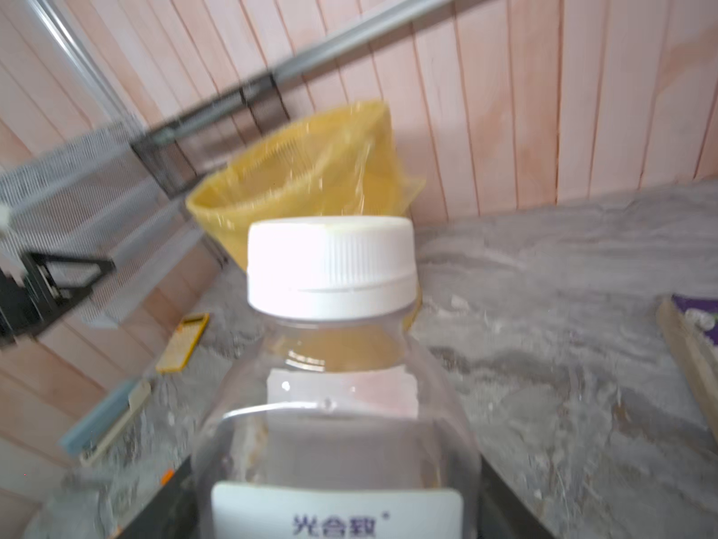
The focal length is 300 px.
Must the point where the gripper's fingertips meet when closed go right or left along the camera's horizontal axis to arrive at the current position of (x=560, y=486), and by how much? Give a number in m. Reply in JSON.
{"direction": "right", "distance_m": 0.202}

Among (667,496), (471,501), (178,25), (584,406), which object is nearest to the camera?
(471,501)

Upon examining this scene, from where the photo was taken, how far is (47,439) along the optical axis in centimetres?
56.3

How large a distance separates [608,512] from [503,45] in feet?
1.881

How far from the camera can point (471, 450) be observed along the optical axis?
0.073 m

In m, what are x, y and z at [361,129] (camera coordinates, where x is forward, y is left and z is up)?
(0.311, 0.000, 0.136)

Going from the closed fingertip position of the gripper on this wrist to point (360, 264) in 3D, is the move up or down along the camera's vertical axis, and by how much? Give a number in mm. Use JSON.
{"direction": "up", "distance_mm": 50}

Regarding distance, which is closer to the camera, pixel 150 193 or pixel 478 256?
pixel 478 256

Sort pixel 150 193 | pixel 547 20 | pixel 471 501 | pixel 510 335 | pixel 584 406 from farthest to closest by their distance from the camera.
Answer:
1. pixel 150 193
2. pixel 547 20
3. pixel 510 335
4. pixel 584 406
5. pixel 471 501

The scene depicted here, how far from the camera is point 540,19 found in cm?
46.9

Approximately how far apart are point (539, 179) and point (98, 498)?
947mm

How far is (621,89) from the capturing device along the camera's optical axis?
50.2cm

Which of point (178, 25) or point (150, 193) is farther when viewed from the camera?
point (150, 193)

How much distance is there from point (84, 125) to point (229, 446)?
92.3cm

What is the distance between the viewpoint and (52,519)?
0.470m

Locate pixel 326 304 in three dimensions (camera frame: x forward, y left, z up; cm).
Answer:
(6.7, 0.8, -0.7)

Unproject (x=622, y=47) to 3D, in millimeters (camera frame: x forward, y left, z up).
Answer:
(471, -380, 302)

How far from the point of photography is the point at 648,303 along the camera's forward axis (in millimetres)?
410

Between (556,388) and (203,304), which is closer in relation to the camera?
(556,388)

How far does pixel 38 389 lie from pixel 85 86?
0.641m

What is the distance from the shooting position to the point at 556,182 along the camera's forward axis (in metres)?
0.608

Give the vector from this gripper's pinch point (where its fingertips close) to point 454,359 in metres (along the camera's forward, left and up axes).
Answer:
(0.345, -0.141, -0.069)

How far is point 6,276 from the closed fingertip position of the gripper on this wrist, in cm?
36.6

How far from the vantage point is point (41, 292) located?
0.853ft

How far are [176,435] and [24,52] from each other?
0.794m

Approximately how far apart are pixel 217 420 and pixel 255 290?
2.8 cm

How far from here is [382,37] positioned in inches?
20.58
